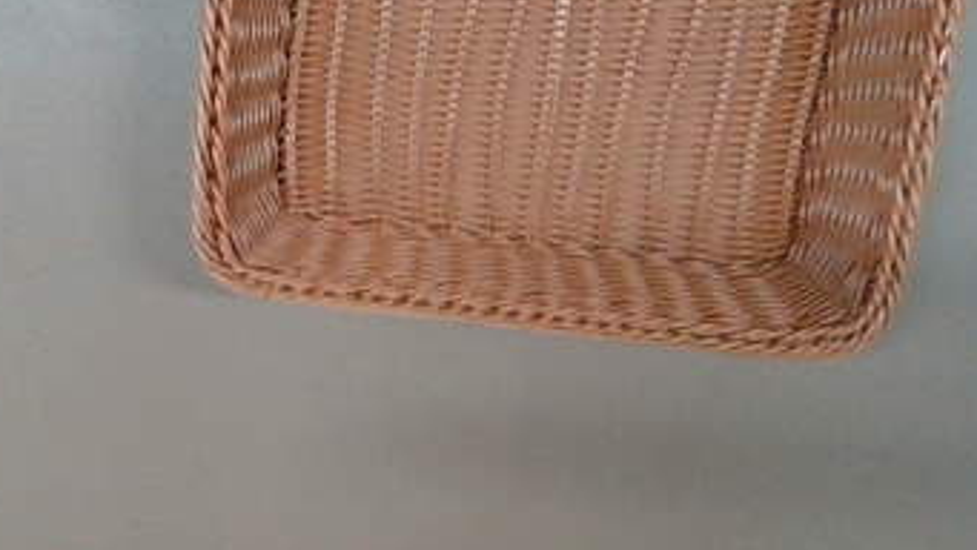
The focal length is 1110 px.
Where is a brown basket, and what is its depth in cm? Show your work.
Location: (583, 58)
Endpoints: (208, 14), (940, 100)
Size in pixels = sqrt((940 - 208)**2 + (100 - 14)**2) = 737 px
Actual size ~ 34.1 cm
Depth = focal length * actual size / size in pixels = 1110 * 34.1 / 737 = 51.4 cm
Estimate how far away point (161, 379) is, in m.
0.623
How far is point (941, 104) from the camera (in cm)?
51.1
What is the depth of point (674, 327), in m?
0.545
